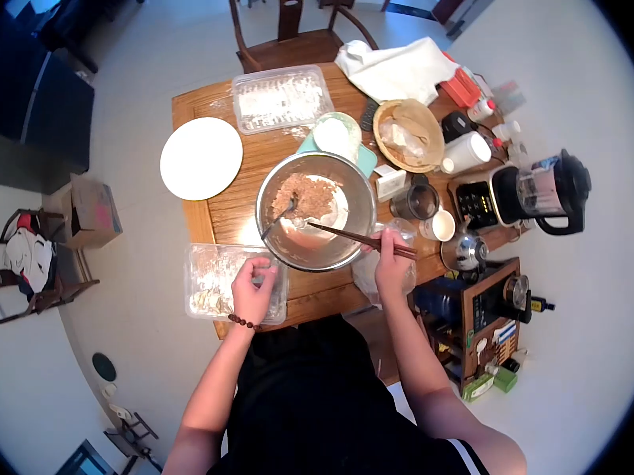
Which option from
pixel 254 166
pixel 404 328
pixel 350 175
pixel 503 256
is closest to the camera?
pixel 404 328

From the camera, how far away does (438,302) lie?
4.196 ft

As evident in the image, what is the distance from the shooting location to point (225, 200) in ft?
2.057

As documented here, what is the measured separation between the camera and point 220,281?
2.038 ft

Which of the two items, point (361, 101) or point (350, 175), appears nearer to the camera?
point (350, 175)

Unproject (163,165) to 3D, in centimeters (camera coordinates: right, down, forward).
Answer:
(-42.6, -20.3, 56.4)

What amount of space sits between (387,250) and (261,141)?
465 millimetres

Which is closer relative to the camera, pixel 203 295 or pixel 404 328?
pixel 404 328

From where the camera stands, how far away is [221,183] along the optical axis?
598 mm

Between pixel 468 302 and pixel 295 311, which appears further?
pixel 468 302

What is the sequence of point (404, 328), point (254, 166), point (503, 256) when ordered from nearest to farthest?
point (404, 328)
point (254, 166)
point (503, 256)

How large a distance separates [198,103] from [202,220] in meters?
0.367

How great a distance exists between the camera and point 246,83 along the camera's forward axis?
625 millimetres

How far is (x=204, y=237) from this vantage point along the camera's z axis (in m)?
0.620

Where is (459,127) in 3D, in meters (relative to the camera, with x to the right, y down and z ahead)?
(0.469, -0.350, 0.634)

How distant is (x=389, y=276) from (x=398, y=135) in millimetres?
450

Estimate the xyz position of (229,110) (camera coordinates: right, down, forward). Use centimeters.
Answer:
(-25.7, -37.8, 62.1)

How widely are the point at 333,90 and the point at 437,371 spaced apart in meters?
0.816

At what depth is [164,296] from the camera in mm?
1326

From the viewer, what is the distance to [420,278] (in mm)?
710

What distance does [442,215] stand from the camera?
2.103 feet

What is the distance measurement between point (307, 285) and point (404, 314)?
317mm

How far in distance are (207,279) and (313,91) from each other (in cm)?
64.5
